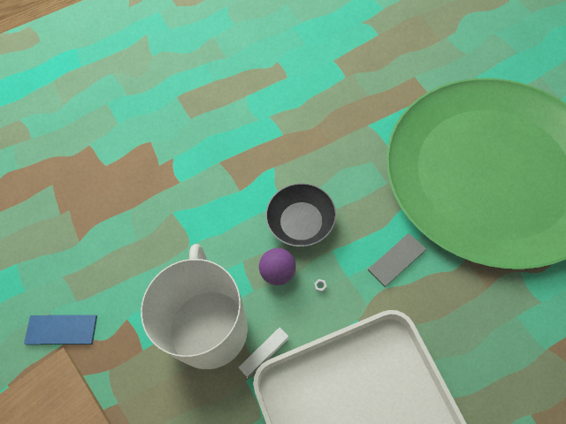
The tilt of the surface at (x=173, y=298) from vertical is 3 degrees.
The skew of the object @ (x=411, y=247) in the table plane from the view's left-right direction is 41 degrees.
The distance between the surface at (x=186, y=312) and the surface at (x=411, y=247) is 27 centimeters.
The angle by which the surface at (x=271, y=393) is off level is 0 degrees.
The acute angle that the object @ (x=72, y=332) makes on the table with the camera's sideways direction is 0 degrees.
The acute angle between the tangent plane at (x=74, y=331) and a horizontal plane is 0 degrees.
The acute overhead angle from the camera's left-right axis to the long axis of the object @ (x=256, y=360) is 44 degrees.
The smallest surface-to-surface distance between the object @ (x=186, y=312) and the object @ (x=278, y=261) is 4 centimeters.
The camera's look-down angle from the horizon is 64 degrees.
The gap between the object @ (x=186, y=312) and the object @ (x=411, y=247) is 15 centimeters.
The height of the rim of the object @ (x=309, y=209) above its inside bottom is 2 centimeters.
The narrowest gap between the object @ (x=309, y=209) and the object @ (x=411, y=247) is 6 centimeters.
